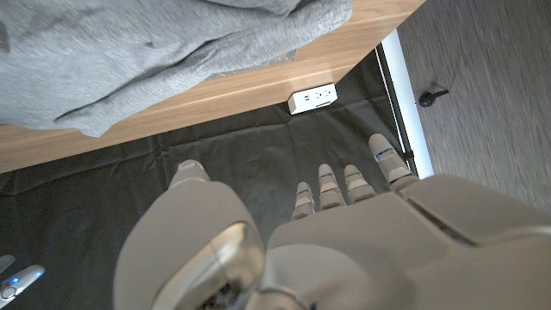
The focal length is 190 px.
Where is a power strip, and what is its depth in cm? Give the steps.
Position in the image: (314, 98)
Edge pixels: (289, 104), (335, 92)
Span in the image = sqrt((335 - 289)**2 + (104 - 92)**2) = 48 px
Actual span ~ 15.2 cm
Depth = focal length * actual span / span in the image = 190 * 15.2 / 48 = 60.2 cm
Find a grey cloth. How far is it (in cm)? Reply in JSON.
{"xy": [62, 84], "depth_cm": 23.7}
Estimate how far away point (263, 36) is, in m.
0.212
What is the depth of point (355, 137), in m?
0.665
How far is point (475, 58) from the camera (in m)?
1.001
